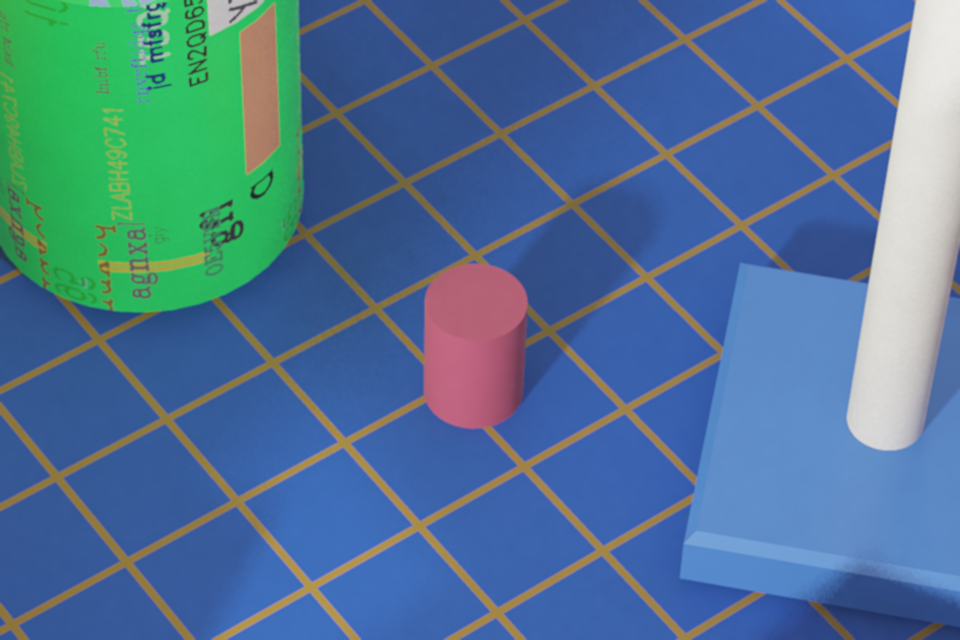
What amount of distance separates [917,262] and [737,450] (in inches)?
2.41

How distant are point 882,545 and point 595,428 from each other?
6.8cm

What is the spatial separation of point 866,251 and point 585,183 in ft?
0.20

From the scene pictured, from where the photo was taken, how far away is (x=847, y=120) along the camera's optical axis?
2.348 feet

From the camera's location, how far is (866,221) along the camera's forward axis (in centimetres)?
69.6

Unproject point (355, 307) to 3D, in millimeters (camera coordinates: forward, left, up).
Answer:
(677, 26, 3)

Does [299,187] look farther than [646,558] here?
Yes

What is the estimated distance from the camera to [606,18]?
73.5cm

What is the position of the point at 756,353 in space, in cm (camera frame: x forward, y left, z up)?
(65.1, -5.5, -0.7)

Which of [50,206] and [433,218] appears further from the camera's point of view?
[433,218]

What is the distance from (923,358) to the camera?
2.022 ft

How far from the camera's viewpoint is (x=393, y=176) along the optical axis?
0.70 meters

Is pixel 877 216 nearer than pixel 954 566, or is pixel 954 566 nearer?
pixel 954 566

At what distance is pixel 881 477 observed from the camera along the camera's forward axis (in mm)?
631

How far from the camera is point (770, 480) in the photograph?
2.068ft

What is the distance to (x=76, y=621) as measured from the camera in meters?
0.62

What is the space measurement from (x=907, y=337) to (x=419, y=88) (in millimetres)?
153
